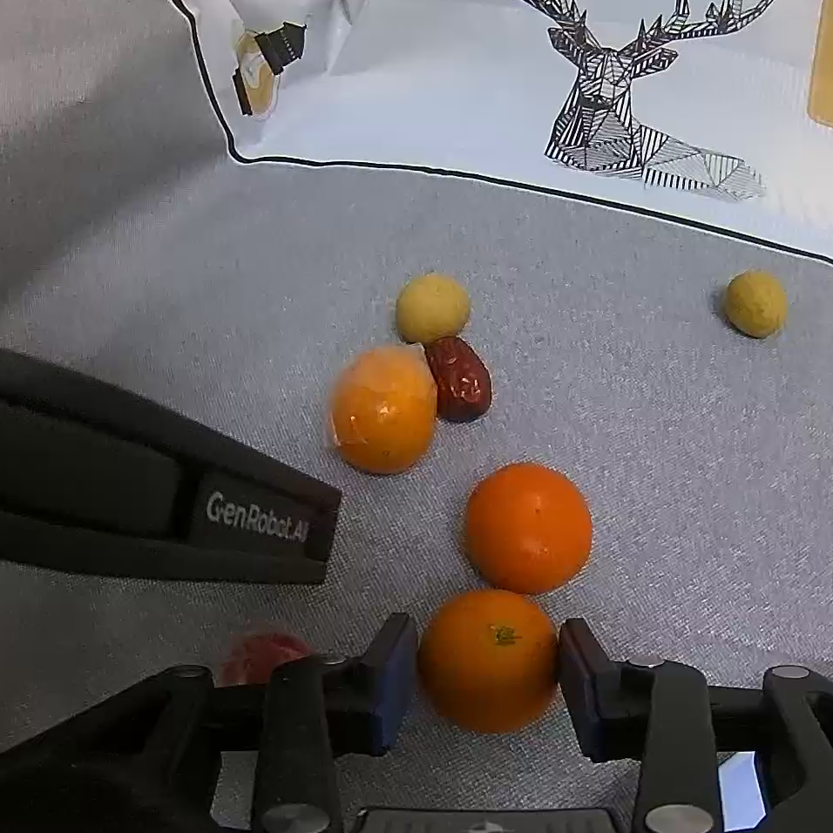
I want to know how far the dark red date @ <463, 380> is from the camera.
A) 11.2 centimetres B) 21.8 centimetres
B) 21.8 centimetres
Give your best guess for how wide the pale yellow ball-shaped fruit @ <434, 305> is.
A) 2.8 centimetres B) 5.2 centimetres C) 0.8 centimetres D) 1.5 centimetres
A) 2.8 centimetres
